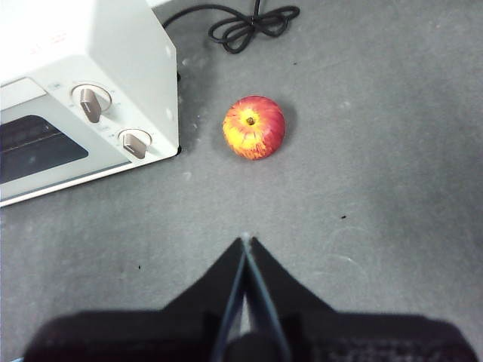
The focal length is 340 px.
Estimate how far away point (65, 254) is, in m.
0.46
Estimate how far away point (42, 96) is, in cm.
33.3
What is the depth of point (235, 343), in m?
0.10
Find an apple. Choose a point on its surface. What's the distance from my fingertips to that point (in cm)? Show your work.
Where the fingertips would meet: at (247, 245), depth ≈ 13.4 cm
Apple: at (253, 122), depth ≈ 39.3 cm
Forward = object depth - fingertip depth = 39.3 - 13.4 = 25.9 cm
Right of the fingertips ≈ 0.7 cm
Down from the fingertips ≈ -9.2 cm
Straight-line distance = √(forward² + right² + down²) = √(25.9² + 0.7² + (-9.2)²) = 27.5 cm
